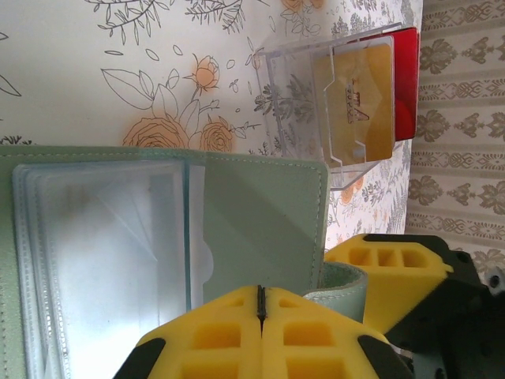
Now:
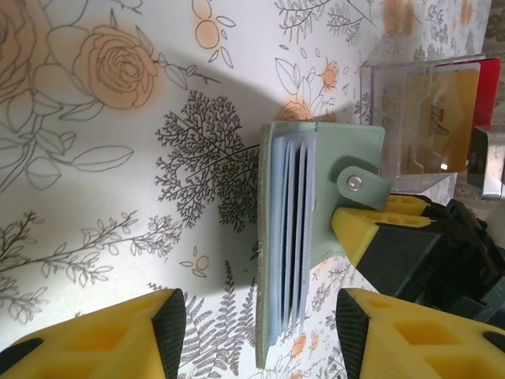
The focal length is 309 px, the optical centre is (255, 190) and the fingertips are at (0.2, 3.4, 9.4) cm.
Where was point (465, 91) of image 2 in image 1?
[379, 69]
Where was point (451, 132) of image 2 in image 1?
[372, 116]
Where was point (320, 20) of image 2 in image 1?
[173, 10]
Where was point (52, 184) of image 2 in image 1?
out of view
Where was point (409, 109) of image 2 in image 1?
[321, 96]
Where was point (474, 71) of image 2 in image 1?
[385, 46]
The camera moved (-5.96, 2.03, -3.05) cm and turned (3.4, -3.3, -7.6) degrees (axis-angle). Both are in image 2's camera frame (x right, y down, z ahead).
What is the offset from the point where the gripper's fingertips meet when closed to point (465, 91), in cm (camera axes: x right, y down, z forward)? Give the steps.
Match in image 1: (379, 69)
Lens distortion: small
Without the rotation = (379, 69) rotated by (-3.4, 3.3, 7.6) degrees = (411, 105)
Shift in x = 411 - 465 = -54 px
Pixels from centre = 411 - 255 = 156 px
Depth = (focal length × move right - pixels from centre × move ahead) / shift = (309 × (-5.96) - 156 × (-3.05)) / (-54) = (-1841.64 - (-475.8)) / (-54) = -1365.84 / (-54) = 25.3 cm
Right of the camera ≈ 17.6 cm
Down from the camera ≈ -8.2 cm
Offset = (right, down, depth) - fingertips = (17.6, -8.2, 25.3) - (0.2, 3.4, 9.4) = (17.4, -11.6, 15.9) cm
Between the fingers? no
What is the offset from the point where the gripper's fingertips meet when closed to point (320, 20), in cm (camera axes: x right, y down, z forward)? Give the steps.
Match in image 1: (173, 10)
Lens distortion: small
Without the rotation = (173, 10) rotated by (-3.4, 3.3, 7.6) degrees = (216, 28)
Shift in x = 216 - 320 = -104 px
Pixels from centre = 216 - 255 = -39 px
Depth = (focal length × move right - pixels from centre × move ahead) / shift = (309 × (-5.96) - (-39) × (-3.05)) / (-104) = (-1841.64 - 118.95) / (-104) = -1960.59 / (-104) = 18.9 cm
Right of the camera = (x - centre x) × depth / focal length = (320 - 255) × 18.9 / 309 = 4.0 cm
Down from the camera = (y - centre y) × depth / focal length = (20 - 190) × 18.9 / 309 = -10.4 cm
Offset = (right, down, depth) - fingertips = (4.0, -10.4, 18.9) - (0.2, 3.4, 9.4) = (3.8, -13.8, 9.5) cm
Between the fingers? no
